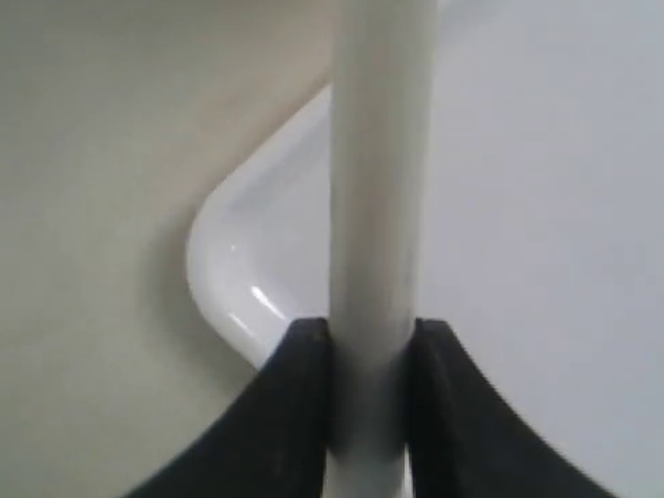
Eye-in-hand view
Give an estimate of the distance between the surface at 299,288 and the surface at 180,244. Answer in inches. ~1.5 inches
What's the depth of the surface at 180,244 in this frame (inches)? ~8.0 inches
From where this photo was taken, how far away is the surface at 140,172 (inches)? ~7.8 inches
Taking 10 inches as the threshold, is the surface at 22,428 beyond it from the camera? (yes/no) no
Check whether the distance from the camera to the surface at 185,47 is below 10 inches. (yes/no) yes
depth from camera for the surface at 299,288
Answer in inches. ~8.2 inches
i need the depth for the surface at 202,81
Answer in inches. ~7.6 inches
